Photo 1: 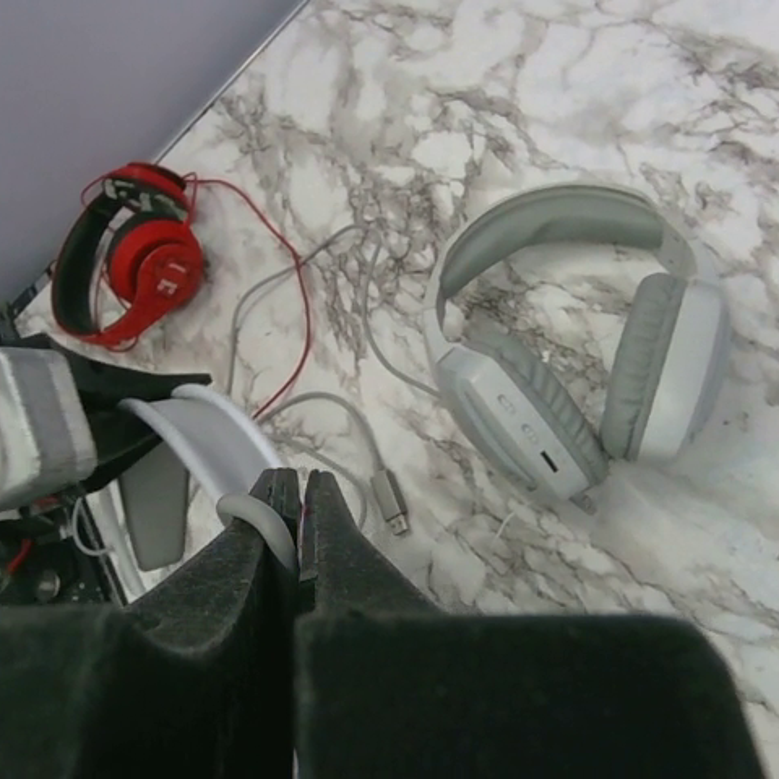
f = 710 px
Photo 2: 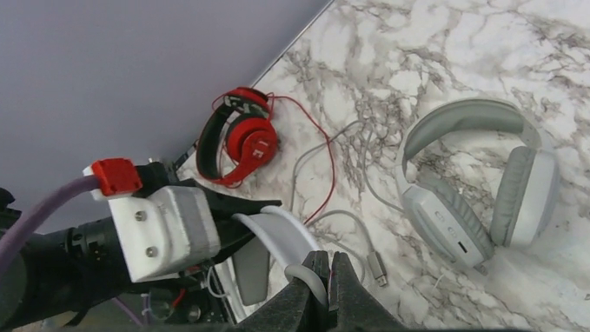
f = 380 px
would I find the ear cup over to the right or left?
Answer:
right
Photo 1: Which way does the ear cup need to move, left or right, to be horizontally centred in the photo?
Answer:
left
